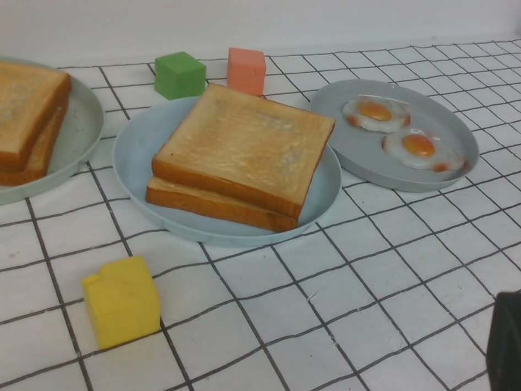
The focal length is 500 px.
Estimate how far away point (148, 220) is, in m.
0.371
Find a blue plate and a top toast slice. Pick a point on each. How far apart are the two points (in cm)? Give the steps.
Blue plate: pixel (147, 131), depth ~ 43.5 cm
Top toast slice: pixel (240, 152), depth ~ 39.6 cm
Difference across the image ~ 9.1 cm
Depth difference = 43.5 - 39.6 = 3.9 cm
Total distance = sqrt(difference across the image**2 + depth difference**2) = sqrt(9.1**2 + 3.9**2) = 9.9 cm
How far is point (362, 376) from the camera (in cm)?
31.8
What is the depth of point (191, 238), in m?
0.364
